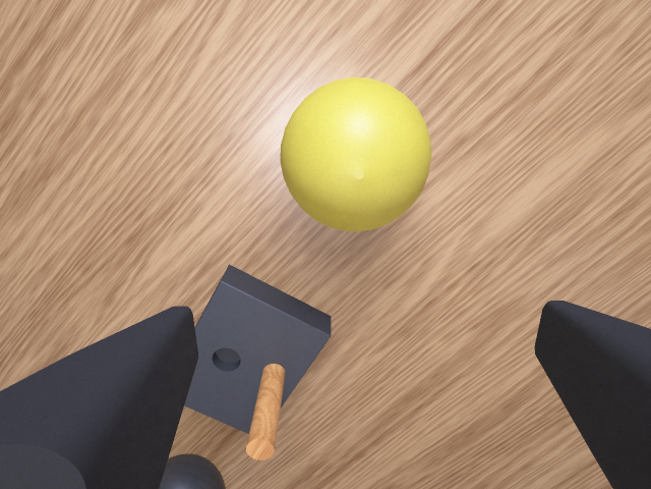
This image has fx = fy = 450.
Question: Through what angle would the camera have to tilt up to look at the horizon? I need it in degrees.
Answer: approximately 67 deg

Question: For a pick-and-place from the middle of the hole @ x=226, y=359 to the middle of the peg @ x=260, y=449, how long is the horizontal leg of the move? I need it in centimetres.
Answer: approximately 2.9 centimetres

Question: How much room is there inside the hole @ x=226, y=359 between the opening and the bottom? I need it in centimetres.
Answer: approximately 0.8 centimetres

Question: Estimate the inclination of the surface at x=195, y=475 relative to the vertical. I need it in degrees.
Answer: approximately 2 deg

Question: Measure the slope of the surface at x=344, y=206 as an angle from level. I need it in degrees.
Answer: approximately 25 deg

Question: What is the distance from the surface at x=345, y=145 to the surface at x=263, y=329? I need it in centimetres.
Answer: approximately 12.6 centimetres

